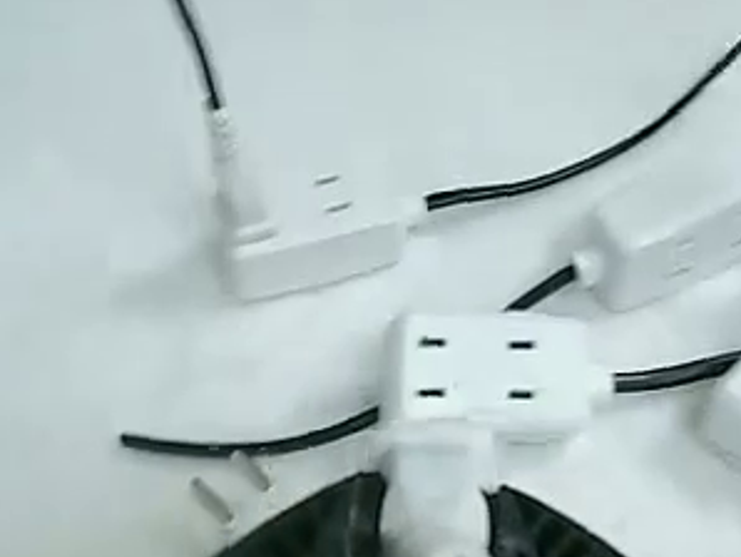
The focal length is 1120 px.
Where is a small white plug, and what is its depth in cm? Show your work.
Location: (453, 530)
Edges: (381, 543), (488, 543)
Apparent size = 488 − 381 = 107 px
Physical size ≈ 1.2 cm
Distance from the camera = focal length × physical size ÷ apparent size = 1120 × 1.2 ÷ 107 = 12.6 cm
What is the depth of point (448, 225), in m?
0.322
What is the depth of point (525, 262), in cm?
31.2
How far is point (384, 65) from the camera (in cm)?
36.9
